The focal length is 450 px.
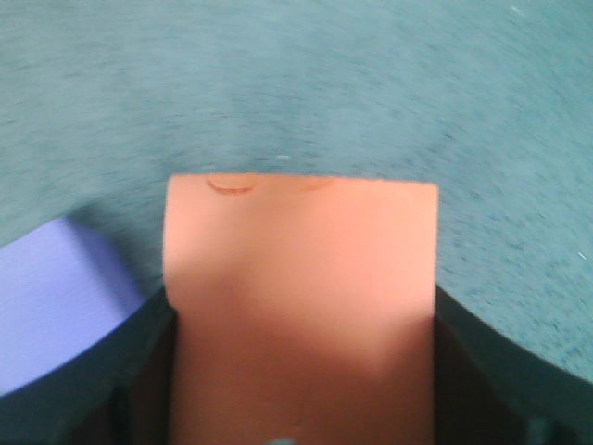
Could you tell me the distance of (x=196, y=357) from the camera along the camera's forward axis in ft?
0.310

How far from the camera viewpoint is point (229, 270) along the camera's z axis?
0.313ft

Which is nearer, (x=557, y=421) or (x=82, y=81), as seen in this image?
(x=557, y=421)

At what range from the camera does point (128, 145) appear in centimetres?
28.1

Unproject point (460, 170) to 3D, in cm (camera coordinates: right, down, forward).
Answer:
(10.5, -2.0, 29.3)

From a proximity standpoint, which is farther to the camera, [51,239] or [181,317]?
[51,239]

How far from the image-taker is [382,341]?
0.310ft

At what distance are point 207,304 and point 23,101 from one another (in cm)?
25.3

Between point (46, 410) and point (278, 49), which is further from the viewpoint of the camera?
point (278, 49)

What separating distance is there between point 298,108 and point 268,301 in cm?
21.6

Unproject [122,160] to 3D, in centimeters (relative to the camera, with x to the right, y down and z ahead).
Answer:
(-10.7, -2.5, 27.9)

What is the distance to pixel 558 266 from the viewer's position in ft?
0.931

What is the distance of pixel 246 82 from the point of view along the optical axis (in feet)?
0.968

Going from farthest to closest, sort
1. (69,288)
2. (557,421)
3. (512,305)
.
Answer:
(512,305) > (69,288) > (557,421)

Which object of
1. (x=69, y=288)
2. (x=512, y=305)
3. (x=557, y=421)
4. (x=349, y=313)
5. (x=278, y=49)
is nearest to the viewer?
(x=557, y=421)

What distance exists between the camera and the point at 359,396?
3.69 inches

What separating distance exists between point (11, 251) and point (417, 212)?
19.0 centimetres

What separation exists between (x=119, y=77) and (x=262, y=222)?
23.6 cm

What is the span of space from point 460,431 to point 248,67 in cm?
25.8

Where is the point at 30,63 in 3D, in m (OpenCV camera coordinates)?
(-0.167, -0.087, 0.287)

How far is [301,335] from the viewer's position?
94 millimetres

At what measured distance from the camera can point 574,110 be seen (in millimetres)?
307
